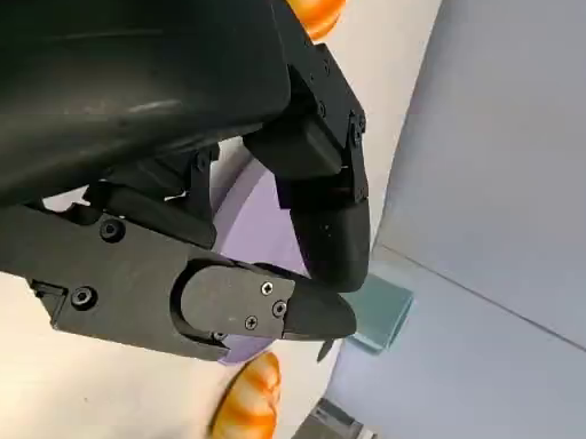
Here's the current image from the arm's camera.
**Question:** How much distance separates the camera from point [373, 333]? (in centimeters) A rough figure will do.
**Answer:** 47 centimetres

**Question:** I'd like the distance from the camera to point [496, 22]. (in centimeters) A rough figure will do.
**Answer:** 42 centimetres

**Question:** Give me the depth of point [26, 333]. (in centimeters) A rough figure will do.
**Answer:** 20 centimetres

**Question:** Checking: how far is point [440, 263] from point [26, 333]? (in centimeters) A rough figure will do.
**Answer:** 47 centimetres

**Question:** please estimate depth for point [521, 62]
(in centimeters) A rough figure will do.
**Answer:** 42 centimetres

